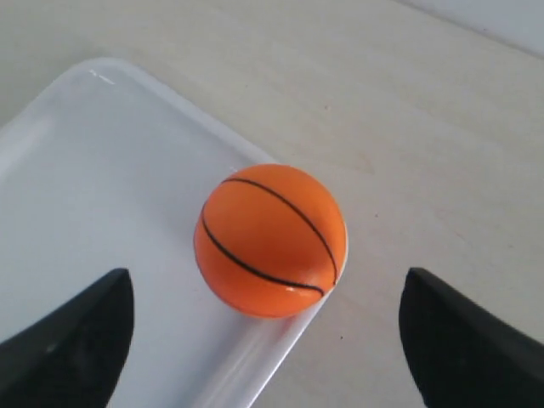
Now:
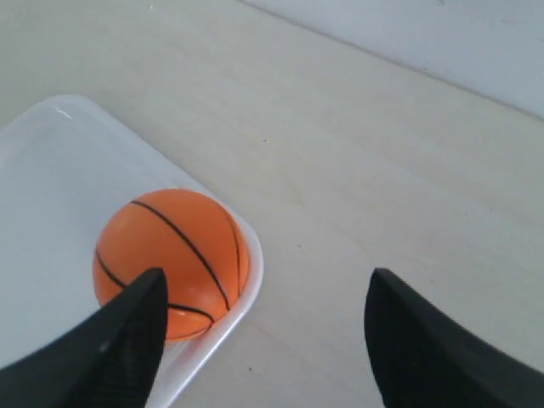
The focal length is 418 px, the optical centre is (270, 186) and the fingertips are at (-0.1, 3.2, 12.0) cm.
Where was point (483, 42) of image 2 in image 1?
out of view
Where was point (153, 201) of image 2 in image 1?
[259, 178]
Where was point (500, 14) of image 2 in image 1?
out of view
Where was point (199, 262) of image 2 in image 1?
[317, 239]
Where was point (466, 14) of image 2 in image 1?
out of view
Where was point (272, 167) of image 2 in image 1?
[335, 135]
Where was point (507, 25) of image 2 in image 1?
out of view
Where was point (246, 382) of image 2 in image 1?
[337, 349]
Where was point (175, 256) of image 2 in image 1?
[295, 234]
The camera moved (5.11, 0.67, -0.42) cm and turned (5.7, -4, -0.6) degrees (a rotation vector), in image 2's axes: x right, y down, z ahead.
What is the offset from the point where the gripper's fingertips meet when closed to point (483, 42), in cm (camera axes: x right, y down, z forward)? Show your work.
Same point in image 1: out of view, so can't triangulate
Depth ≈ 21.3 cm
Right of the camera ≈ 10.7 cm
Down from the camera ≈ -7.2 cm
Offset = (right, down, depth) - fingertips = (10.7, -7.2, 21.3) - (-0.1, 3.2, 12.0) = (10.8, -10.4, 9.3) cm
Would closing now pinch that exact spot? no
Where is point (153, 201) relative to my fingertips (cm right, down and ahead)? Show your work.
Same point in image 1: (259, 178)
Lens distortion: small
Corrected for the turn = (259, 178) rotated by (-5.7, 4, 0.6) degrees = (288, 220)
Shift in x = 288 - 153 = 135 px
Pixels from centre = 288 - 270 = 18 px
Depth = (focal length * move right - pixels from centre * move ahead) / shift = (418 * 5.11 - 18 * (-0.42)) / 135 = (2135.98 - (-7.56)) / 135 = 2143.54 / 135 = 15.9 cm
Right of the camera = (x - centre x) * depth / focal length = (153 - 270) * 15.9 / 418 = -4.5 cm
Down from the camera = (y - centre y) * depth / focal length = (201 - 186) * 15.9 / 418 = 0.6 cm
Offset = (right, down, depth) - fingertips = (-4.5, 0.6, 15.9) - (-0.1, 3.2, 12.0) = (-4.4, -2.6, 3.9) cm
Would closing now pinch that exact spot? no
